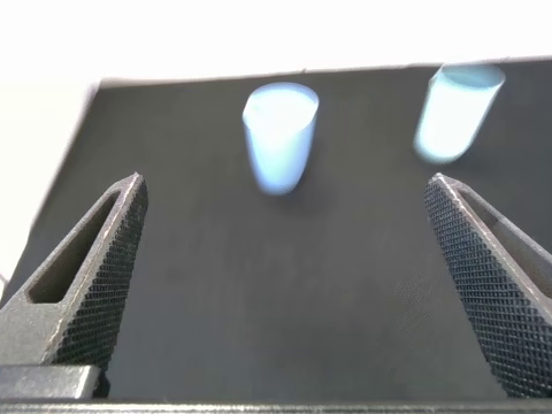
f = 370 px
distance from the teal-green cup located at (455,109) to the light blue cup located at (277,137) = 8.6 inches
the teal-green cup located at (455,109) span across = 2.9 inches
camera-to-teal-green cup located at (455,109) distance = 16.9 inches
